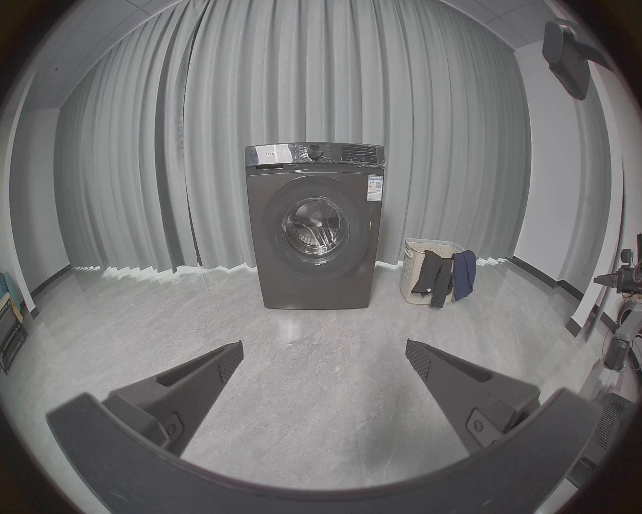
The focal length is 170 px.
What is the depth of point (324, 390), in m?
0.538
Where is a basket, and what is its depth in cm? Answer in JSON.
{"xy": [411, 254], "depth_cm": 92.7}
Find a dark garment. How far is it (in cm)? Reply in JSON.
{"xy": [435, 277], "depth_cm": 81.2}
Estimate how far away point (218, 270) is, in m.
1.382
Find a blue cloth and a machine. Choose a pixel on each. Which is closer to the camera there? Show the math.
Blue cloth: pixel (464, 270), depth: about 79.1 cm
Machine: pixel (315, 197), depth: about 68.8 cm
Compare the depths: 68.8 < 79.1
Answer: machine
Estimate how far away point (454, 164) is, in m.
1.146
